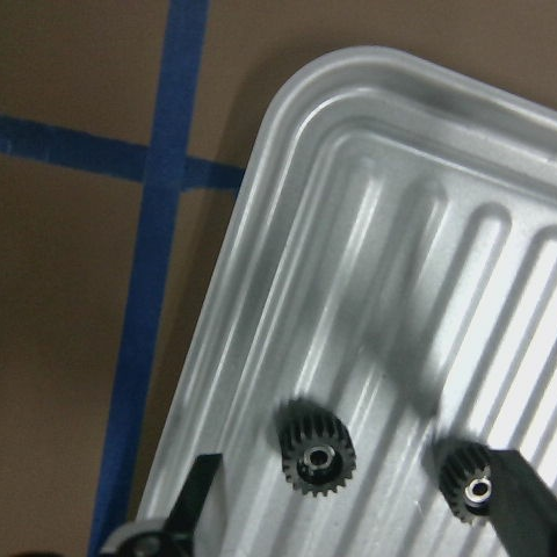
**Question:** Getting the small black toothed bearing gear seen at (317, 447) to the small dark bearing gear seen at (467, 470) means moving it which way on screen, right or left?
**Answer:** right

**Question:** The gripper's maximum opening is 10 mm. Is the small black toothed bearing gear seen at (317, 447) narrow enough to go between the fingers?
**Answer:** no

